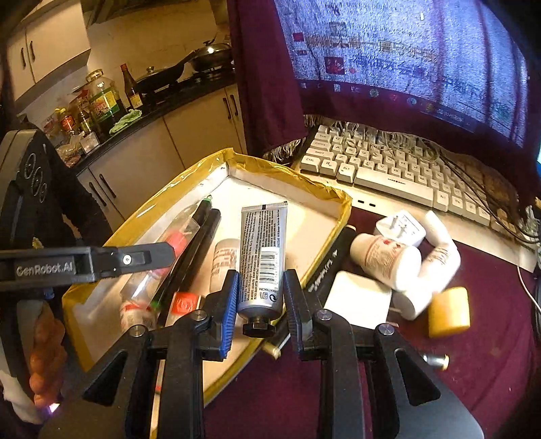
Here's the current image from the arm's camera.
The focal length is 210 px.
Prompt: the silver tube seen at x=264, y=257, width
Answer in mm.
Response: approx. 26 millimetres

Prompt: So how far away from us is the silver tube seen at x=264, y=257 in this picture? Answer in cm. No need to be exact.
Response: approx. 12 centimetres

